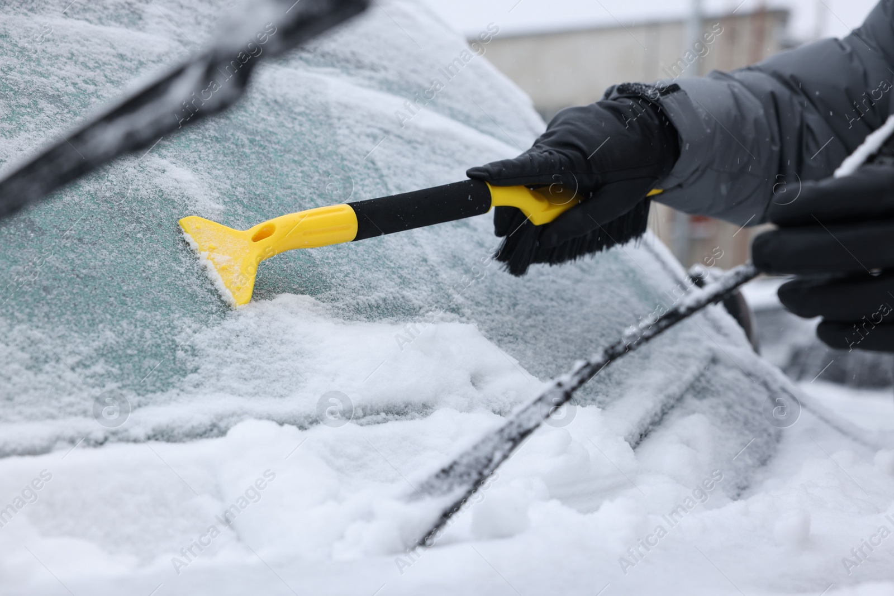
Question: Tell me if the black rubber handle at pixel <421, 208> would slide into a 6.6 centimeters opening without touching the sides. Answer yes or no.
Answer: yes

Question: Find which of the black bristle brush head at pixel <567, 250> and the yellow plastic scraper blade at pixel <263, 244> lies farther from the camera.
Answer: Farther: the black bristle brush head

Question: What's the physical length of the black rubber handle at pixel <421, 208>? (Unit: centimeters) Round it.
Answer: Roughly 14 centimeters at its longest.

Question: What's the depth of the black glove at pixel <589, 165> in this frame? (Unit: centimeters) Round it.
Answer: Roughly 93 centimeters.

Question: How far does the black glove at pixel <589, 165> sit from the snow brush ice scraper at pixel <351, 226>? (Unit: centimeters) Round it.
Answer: They're about 28 centimeters apart.

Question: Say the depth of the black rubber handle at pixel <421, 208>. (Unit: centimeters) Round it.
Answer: I'd estimate 87 centimeters.

